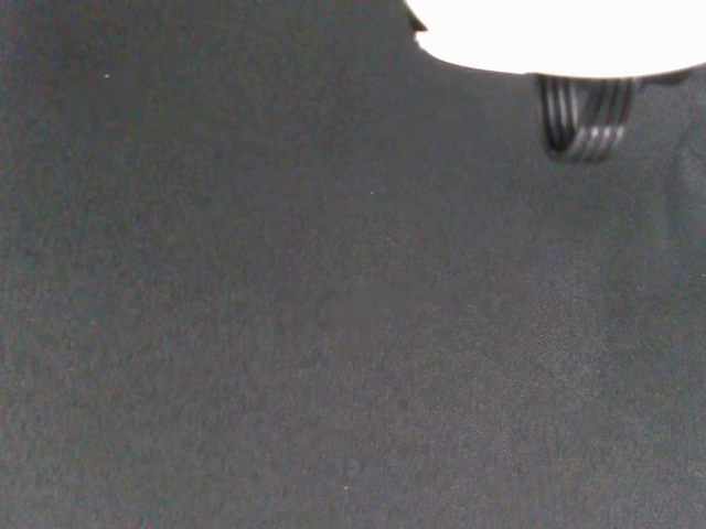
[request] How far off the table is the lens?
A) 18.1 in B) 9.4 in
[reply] B
